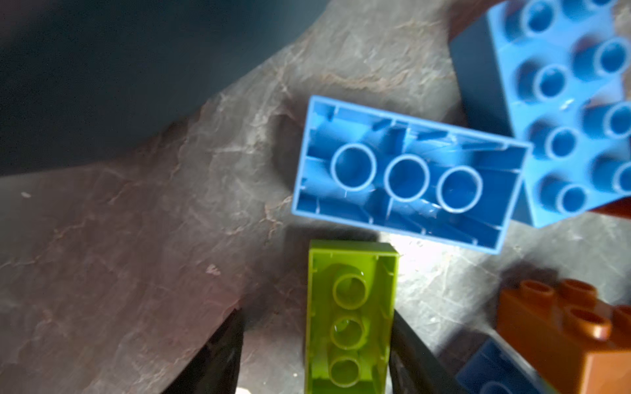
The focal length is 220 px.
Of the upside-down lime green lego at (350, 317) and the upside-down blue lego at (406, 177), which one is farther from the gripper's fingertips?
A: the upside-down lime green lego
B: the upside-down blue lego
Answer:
B
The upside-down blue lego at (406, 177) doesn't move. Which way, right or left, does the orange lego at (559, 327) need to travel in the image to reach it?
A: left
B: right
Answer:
A
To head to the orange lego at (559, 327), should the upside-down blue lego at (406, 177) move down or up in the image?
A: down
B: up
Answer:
A
